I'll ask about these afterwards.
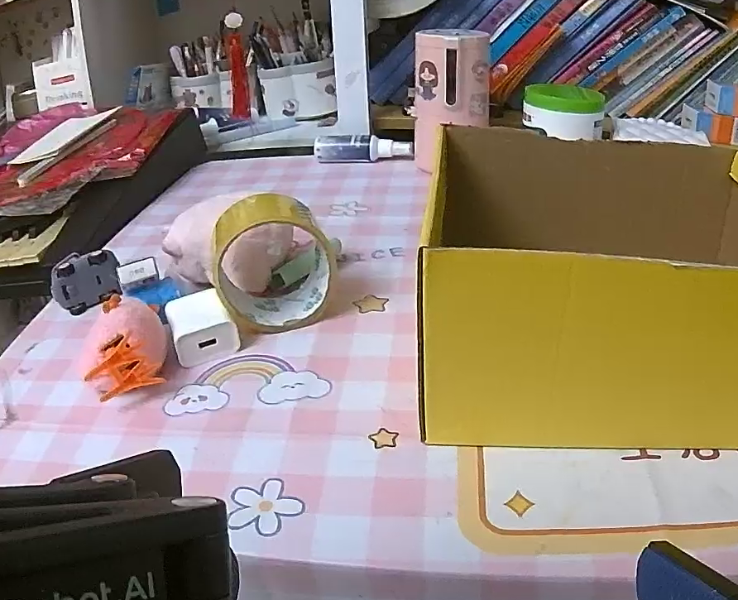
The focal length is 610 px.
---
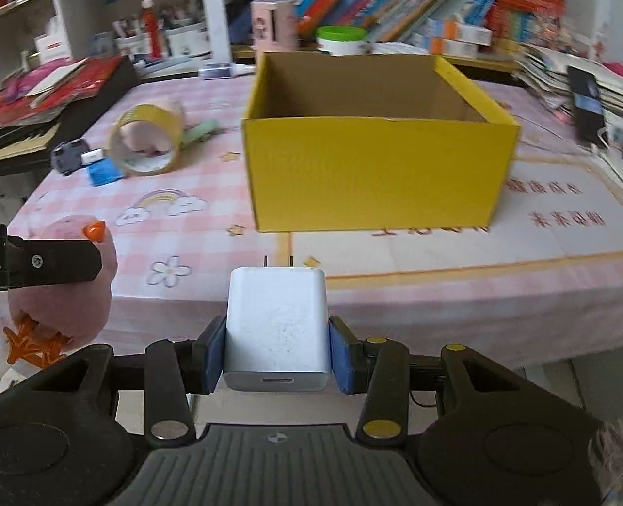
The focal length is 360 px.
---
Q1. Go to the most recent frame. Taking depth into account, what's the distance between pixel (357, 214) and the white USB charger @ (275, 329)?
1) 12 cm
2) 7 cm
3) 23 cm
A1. 3)

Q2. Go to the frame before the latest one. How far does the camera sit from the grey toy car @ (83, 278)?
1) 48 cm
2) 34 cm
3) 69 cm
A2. 1)

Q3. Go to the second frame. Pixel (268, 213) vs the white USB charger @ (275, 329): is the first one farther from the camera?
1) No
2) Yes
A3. 2)

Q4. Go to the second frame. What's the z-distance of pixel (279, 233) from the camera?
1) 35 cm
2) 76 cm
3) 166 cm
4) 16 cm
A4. 1)

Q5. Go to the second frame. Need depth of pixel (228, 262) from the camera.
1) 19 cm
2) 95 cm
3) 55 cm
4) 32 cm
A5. 4)

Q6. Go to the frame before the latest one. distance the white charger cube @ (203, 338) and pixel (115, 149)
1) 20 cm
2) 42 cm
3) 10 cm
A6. 2)

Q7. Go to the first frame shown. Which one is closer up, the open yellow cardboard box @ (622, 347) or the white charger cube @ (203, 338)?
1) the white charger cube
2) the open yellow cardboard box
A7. 2)

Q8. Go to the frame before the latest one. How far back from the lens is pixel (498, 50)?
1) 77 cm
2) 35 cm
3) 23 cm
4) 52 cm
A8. 1)

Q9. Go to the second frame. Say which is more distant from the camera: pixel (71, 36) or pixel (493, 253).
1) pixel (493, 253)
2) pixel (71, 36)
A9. 2)

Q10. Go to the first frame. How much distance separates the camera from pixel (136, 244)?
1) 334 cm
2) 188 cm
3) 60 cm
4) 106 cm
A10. 3)

